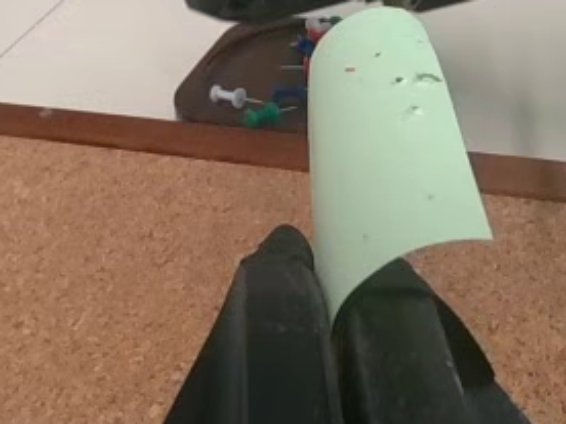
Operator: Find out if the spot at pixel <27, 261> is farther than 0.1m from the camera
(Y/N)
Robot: Y.
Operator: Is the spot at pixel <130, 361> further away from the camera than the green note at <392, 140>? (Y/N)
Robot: Y.
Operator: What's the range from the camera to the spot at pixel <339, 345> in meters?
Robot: I'd say 0.072m.
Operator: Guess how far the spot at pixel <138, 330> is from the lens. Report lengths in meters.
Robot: Depth: 0.214m.
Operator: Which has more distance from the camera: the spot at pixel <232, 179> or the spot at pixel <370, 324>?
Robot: That would be the spot at pixel <232, 179>.
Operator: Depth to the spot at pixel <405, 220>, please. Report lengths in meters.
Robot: Maybe 0.080m.
